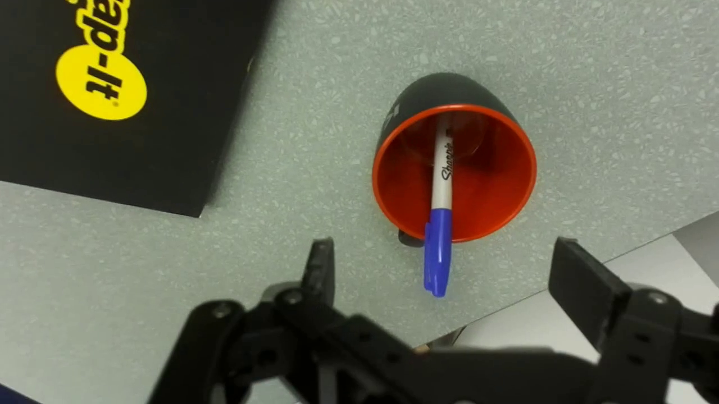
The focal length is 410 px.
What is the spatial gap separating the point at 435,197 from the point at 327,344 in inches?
6.67

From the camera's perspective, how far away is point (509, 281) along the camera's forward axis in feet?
1.252

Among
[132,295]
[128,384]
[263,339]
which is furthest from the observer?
[128,384]

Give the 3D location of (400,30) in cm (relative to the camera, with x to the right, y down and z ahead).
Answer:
(2.5, -11.2, 26.7)

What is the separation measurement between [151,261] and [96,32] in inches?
9.27

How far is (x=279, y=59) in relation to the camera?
28.4cm

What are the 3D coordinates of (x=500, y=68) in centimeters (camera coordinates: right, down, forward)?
(9.2, -9.0, 27.4)

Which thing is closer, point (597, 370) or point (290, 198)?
point (597, 370)

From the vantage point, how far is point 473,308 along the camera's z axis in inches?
16.00

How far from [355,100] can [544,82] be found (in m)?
0.129

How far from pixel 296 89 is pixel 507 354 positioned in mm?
245

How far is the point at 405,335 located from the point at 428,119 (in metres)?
0.252

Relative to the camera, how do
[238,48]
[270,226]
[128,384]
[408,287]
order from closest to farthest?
[238,48] → [270,226] → [408,287] → [128,384]

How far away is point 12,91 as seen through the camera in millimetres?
254

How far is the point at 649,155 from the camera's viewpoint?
0.983 ft

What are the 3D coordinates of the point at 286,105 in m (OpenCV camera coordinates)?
(-0.055, -0.073, 0.303)

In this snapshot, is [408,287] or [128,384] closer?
[408,287]

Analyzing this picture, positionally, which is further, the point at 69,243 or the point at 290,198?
the point at 69,243

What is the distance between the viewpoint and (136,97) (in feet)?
0.886

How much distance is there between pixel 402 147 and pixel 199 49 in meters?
0.147

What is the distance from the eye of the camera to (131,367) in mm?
518

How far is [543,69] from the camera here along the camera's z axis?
0.272m

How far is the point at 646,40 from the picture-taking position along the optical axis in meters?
0.258
